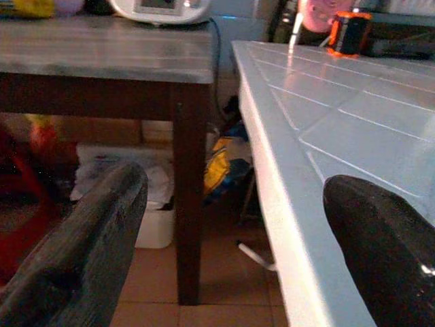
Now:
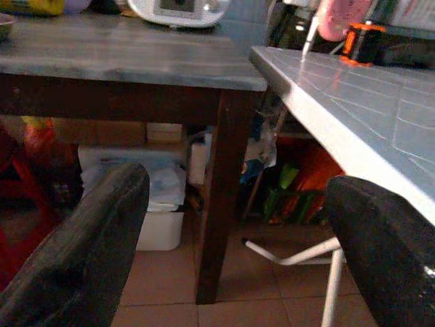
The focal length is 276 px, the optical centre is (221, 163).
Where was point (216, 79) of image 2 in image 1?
[158, 72]
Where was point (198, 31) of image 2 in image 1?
[184, 28]
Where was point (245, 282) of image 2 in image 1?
[233, 285]
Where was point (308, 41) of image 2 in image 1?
[294, 34]
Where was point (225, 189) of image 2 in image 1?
[188, 187]
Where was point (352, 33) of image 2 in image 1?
[336, 23]
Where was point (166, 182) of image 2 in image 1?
[155, 181]
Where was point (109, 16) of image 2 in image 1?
[100, 17]
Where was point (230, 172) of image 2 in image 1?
[191, 170]
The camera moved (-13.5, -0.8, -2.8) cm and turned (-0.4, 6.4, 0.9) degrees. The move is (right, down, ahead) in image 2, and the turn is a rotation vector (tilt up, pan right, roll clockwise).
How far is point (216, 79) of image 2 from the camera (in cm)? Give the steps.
Match in image 1: (158, 72)
Lens distortion: small
Without the rotation = (158, 72) rotated by (0.4, -6.4, -0.9) degrees = (123, 68)
Disparity in x = 123 - 216 = -93 px
Pixels from centre = 123 - 221 = -98 px
Depth = (focal length * move right - pixels from centre * move ahead) / disparity = (276 * (-13.5) - (-98) * (-2.8)) / (-93) = (-3726 - 274.4) / (-93) = -4000.4 / (-93) = 43.0 cm
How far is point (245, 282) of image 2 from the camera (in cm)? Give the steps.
Match in image 1: (233, 285)
Lens distortion: small
Without the rotation = (233, 285) rotated by (0.4, -6.4, -0.9) degrees = (204, 283)
Disparity in x = 204 - 245 = -41 px
Pixels from centre = 204 - 221 = -17 px
Depth = (focal length * move right - pixels from centre * move ahead) / disparity = (276 * (-13.5) - (-17) * (-2.8)) / (-41) = (-3726 - 47.6) / (-41) = -3773.6 / (-41) = 92.0 cm
